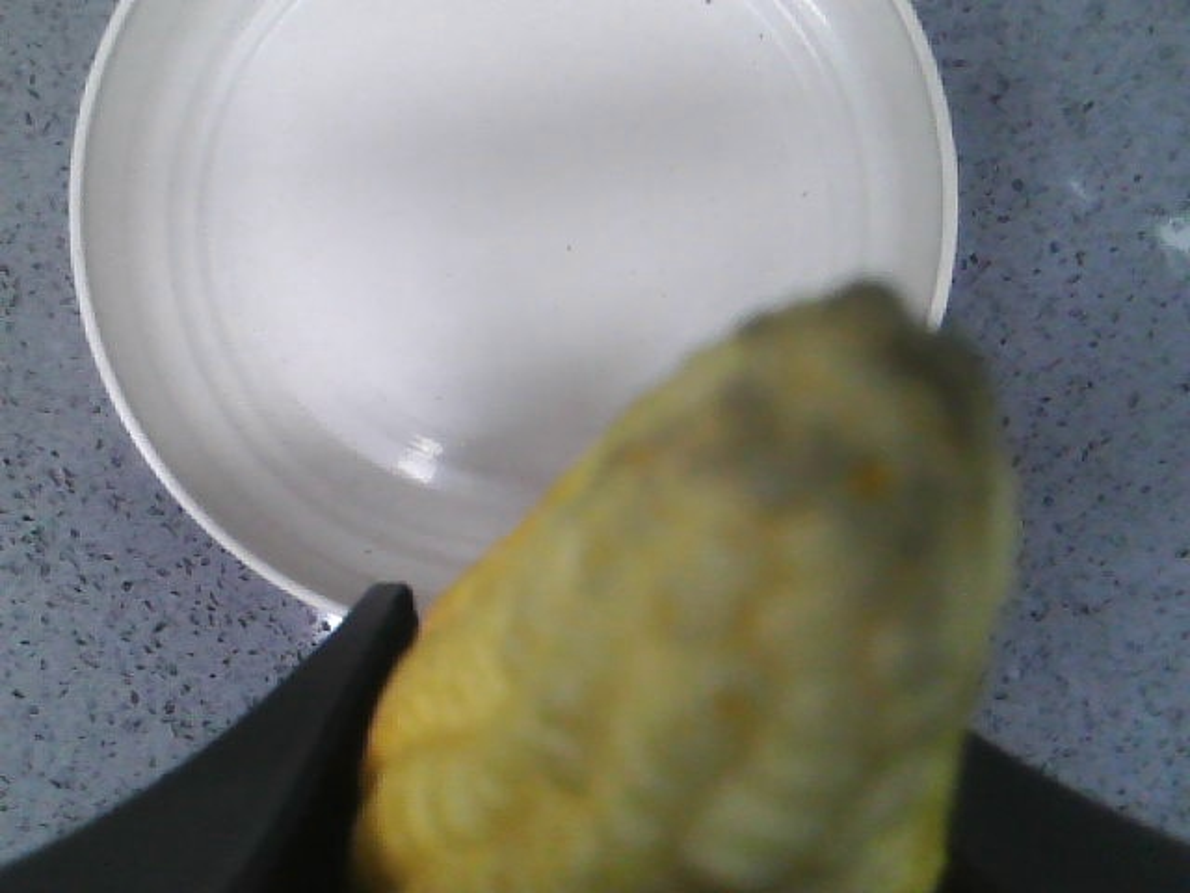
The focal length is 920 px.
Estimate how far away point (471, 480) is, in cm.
22.2
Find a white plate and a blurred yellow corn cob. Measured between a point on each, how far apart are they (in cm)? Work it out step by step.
White plate: at (465, 244), depth ≈ 22.1 cm
Blurred yellow corn cob: at (707, 633), depth ≈ 7.3 cm
Offset across the image ≈ 6.8 cm
Depth offset = 22.1 - 7.3 = 14.8 cm
Total distance = √(offset across the image² + depth offset²) = √(6.8² + 14.8²) = 16.3 cm
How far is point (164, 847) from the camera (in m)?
0.07
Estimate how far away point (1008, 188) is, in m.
0.22
